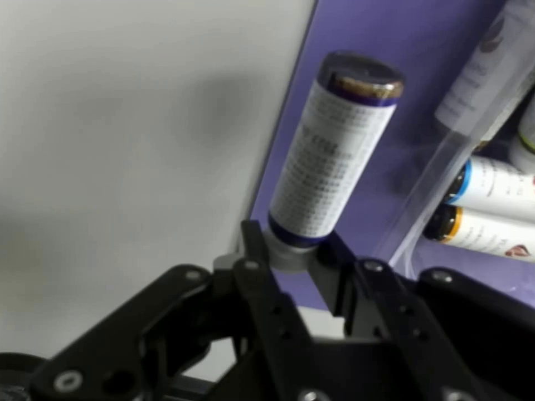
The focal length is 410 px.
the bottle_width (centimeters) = 2.5
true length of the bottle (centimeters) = 8.0
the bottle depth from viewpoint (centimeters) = 12.6
